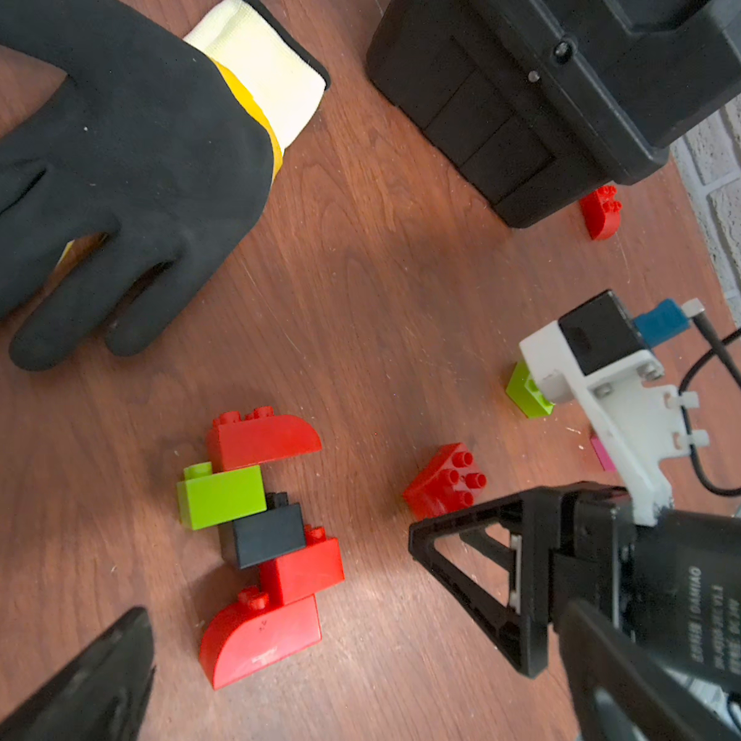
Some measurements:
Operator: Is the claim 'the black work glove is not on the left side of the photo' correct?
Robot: no
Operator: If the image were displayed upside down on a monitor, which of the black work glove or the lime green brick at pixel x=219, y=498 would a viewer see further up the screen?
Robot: the lime green brick
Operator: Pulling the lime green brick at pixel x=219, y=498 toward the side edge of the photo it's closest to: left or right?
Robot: left
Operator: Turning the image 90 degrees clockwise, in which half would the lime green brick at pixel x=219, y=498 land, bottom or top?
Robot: top
